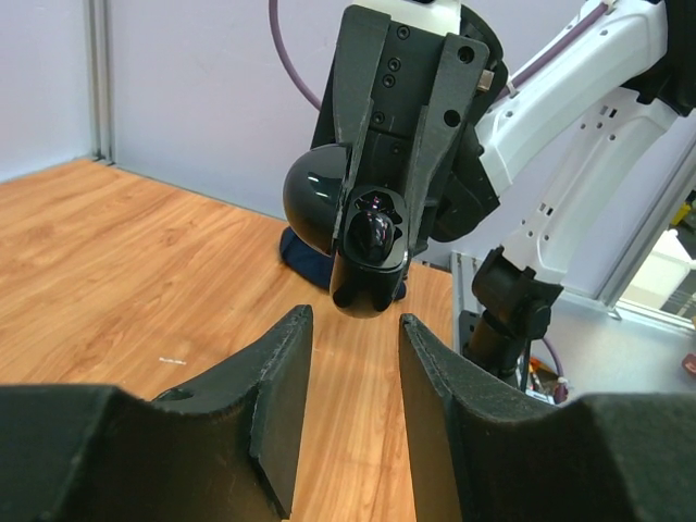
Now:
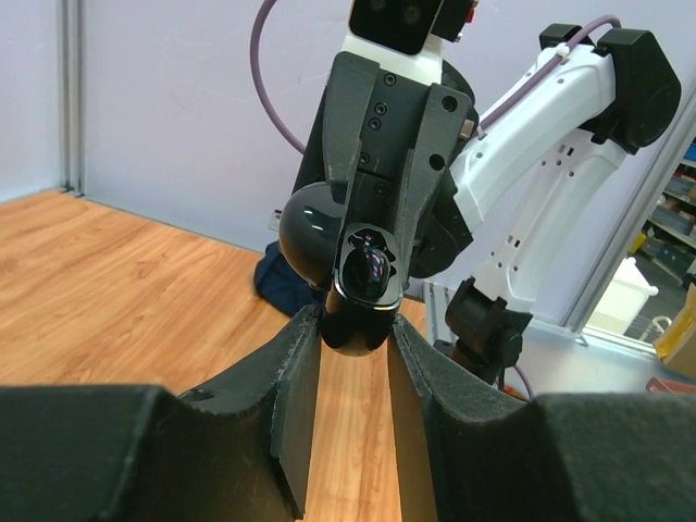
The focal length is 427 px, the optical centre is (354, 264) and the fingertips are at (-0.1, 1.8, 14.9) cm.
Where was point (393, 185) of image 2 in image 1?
[408, 144]
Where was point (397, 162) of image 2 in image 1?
[412, 120]
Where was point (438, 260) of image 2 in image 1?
[461, 224]
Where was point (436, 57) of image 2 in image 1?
[453, 4]
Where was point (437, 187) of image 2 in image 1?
[453, 145]
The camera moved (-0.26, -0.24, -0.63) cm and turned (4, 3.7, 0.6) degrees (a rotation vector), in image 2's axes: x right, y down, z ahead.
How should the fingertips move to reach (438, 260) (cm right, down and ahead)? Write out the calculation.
Match in image 1: (461, 224)
Lens distortion: small
With the camera's turn undone = (461, 224) rotated by (-4, -3.7, -0.6) degrees = (431, 253)
Parallax in x = 431 - 438 = -7 px, too small to triangulate
Estimated depth ≈ 33.1 cm
Right of the camera = (x - centre x) × depth / focal length = (438 - 354) × 33.1 / 427 = 6.5 cm
Down from the camera = (y - centre y) × depth / focal length = (260 - 264) × 33.1 / 427 = -0.3 cm
From the fingertips = (right, down, depth) - fingertips = (6.5, -0.3, 33.1) - (-0.1, 1.8, 14.9) = (6.6, -2.1, 18.2) cm
Is that point where the fingertips would close? no
